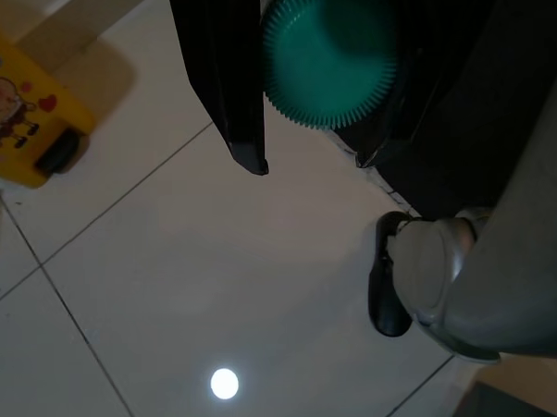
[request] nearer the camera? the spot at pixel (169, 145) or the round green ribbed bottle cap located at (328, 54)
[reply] The nearer one is the round green ribbed bottle cap located at (328, 54).
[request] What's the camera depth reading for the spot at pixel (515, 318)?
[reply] Looks like 7.1in.
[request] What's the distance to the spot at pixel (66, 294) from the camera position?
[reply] Estimated at 24.0in.
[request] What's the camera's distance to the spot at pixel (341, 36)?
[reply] Depth: 3.0in.
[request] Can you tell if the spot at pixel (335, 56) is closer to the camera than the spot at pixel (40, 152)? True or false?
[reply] True.
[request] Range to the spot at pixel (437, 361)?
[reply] Maybe 22.1in.
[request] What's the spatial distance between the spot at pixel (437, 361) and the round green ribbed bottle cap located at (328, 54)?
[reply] approx 23.4in
